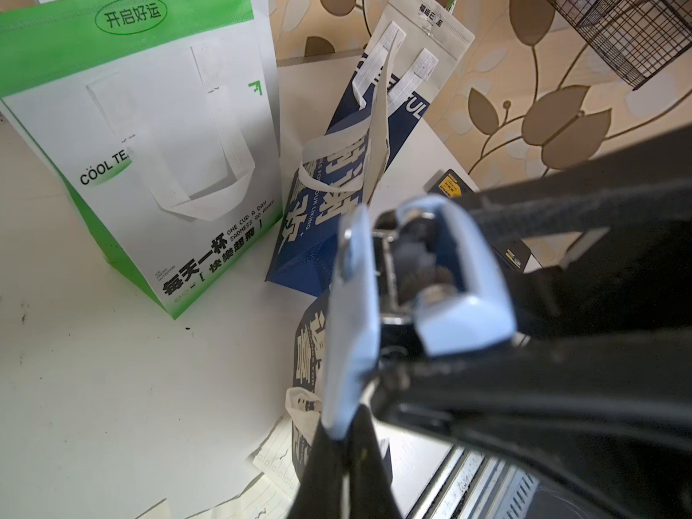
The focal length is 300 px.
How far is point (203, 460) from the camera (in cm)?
31.8
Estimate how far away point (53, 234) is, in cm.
34.9
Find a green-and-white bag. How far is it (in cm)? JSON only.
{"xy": [123, 77], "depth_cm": 21.0}
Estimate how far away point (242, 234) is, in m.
0.378
